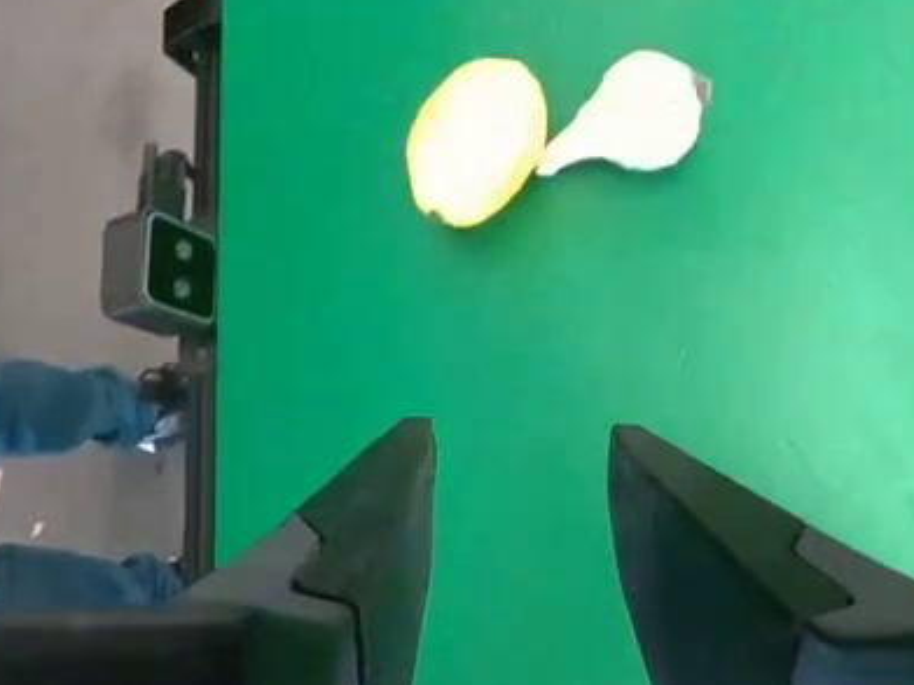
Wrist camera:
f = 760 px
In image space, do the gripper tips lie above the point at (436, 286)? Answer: No.
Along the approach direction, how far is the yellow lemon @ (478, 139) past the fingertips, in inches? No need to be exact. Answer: The approach depth from the fingertips to the yellow lemon @ (478, 139) is about 8 inches.
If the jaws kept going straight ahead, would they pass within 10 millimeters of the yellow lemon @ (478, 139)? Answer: no
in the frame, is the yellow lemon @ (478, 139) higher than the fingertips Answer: Yes.
